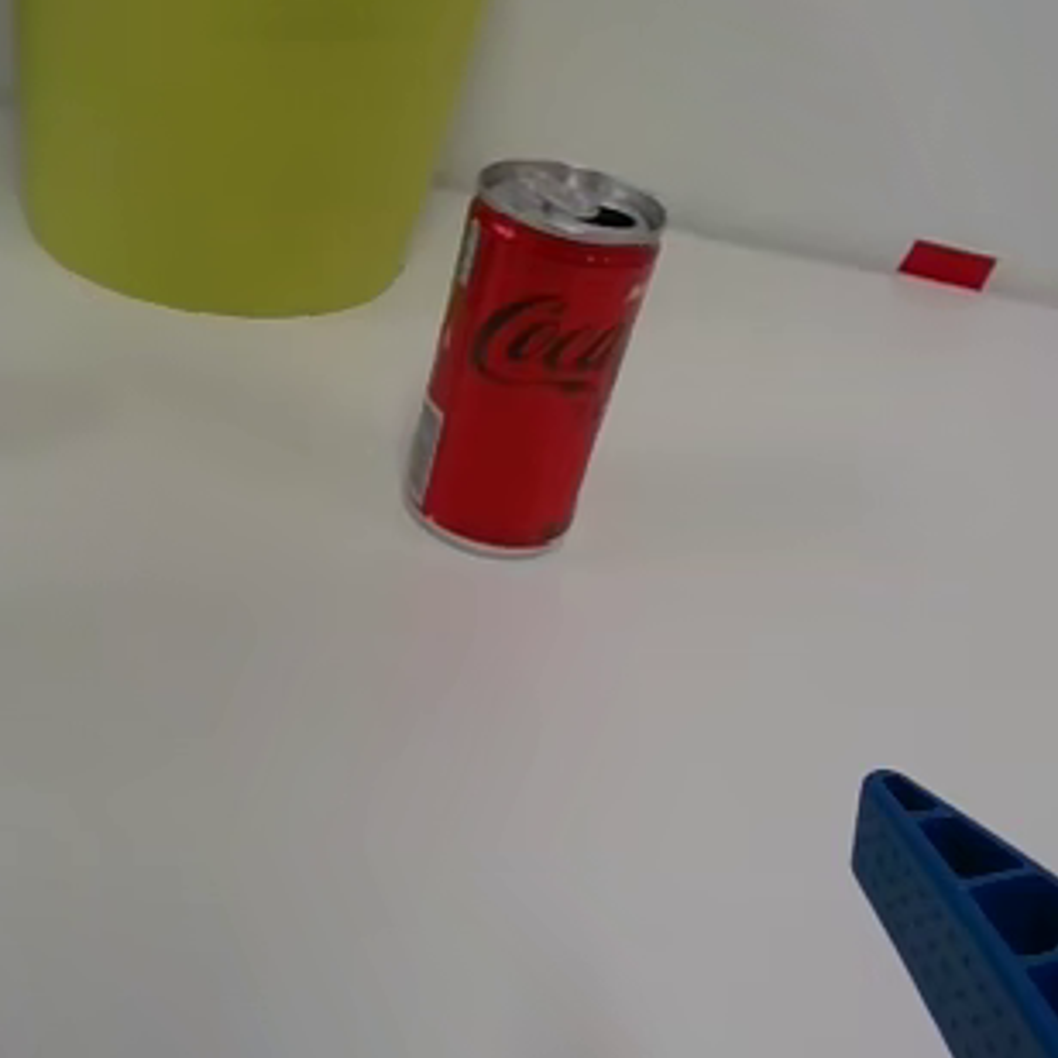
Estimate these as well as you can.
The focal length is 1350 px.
What does the red can @ (x=530, y=358) measure across in millimeters? Tell me briefly. I'd say 50 mm.
Please estimate the real-world length of the red can @ (x=530, y=358), taking its longest visible dimension. (in millimeters) Tell me briefly. Best guess, 111 mm.
Depth estimate for the red can @ (x=530, y=358), please. (in millimeters) Tell me briefly. I'd estimate 357 mm.
